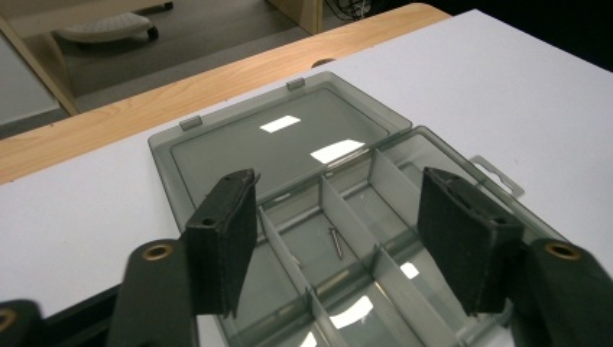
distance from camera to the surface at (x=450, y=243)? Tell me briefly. Around 79 mm.
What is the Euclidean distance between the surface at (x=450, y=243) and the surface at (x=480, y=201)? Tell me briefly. Estimated: 13 mm.
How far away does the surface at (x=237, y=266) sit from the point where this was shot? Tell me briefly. About 81 mm from the camera.
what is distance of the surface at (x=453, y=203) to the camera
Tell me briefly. Close to 77 mm.
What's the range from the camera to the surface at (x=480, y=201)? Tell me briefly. I'd say 74 mm.
